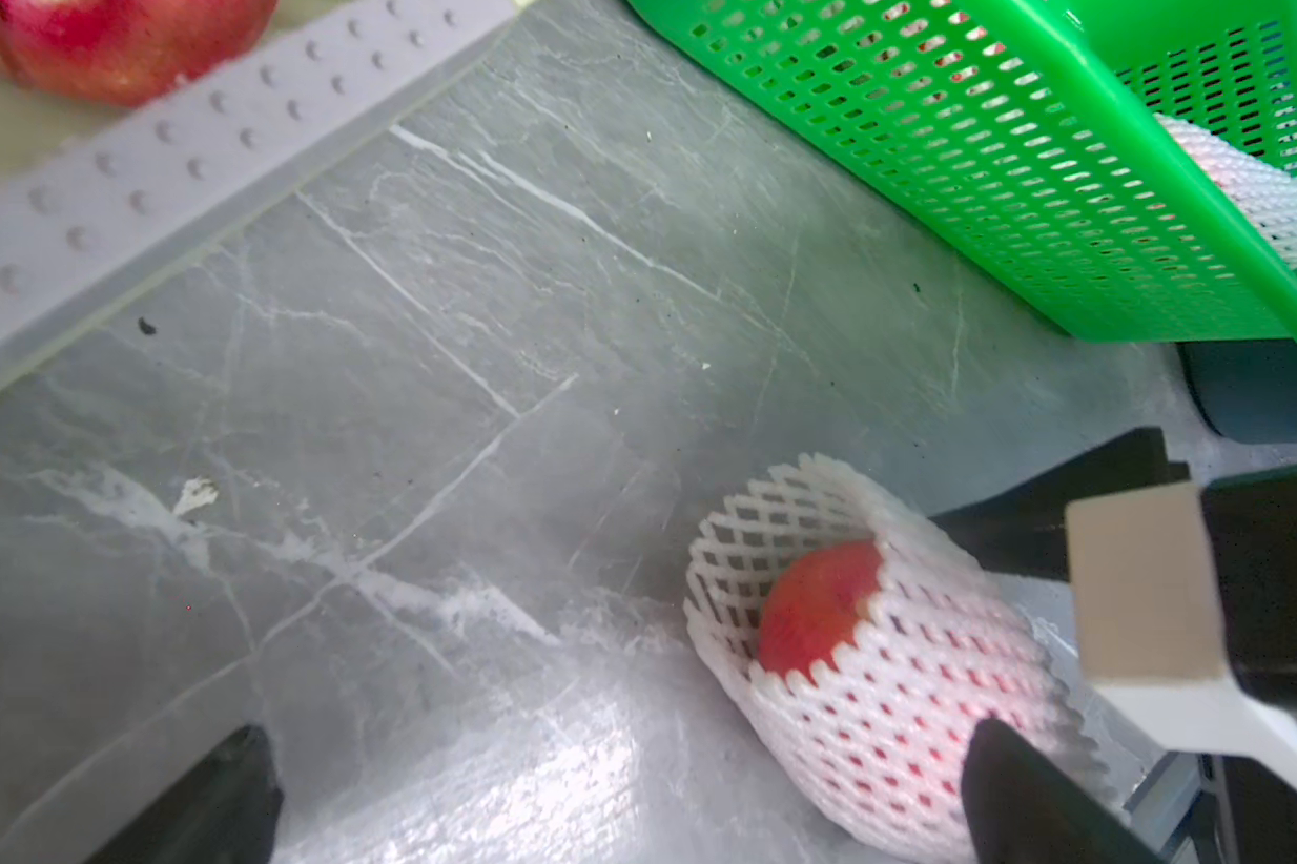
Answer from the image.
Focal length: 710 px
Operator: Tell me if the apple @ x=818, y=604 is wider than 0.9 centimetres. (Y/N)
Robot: Y
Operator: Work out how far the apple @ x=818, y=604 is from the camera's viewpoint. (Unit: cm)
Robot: 15.7 centimetres
